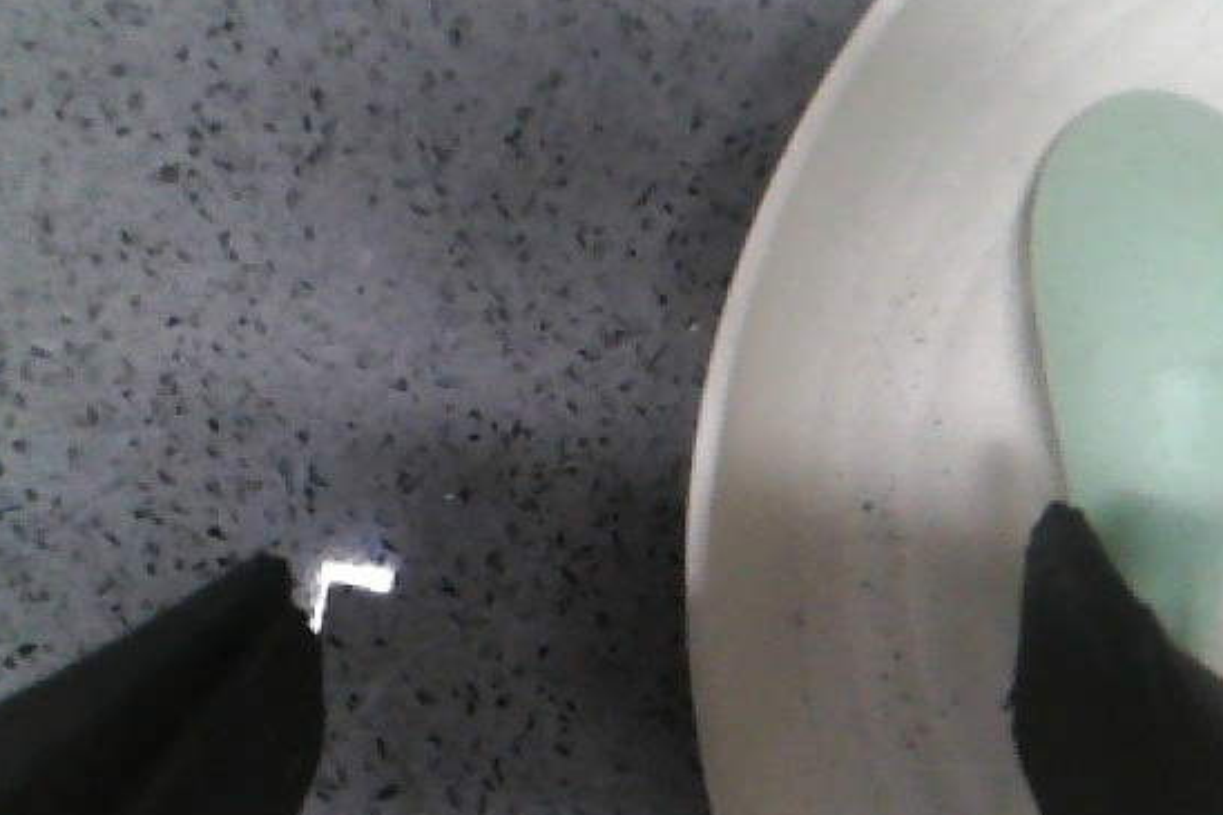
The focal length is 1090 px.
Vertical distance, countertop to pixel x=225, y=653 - 6.8 cm.
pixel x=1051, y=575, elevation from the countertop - 4.9 cm.
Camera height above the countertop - 15.6 cm.
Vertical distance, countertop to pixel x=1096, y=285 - 1.6 cm.
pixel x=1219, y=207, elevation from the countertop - 1.8 cm.
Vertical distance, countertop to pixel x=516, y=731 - 0.0 cm.
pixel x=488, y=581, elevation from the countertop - 0.0 cm.
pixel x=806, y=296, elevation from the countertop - 2.2 cm.
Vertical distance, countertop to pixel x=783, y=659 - 1.5 cm.
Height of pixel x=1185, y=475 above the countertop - 1.7 cm.
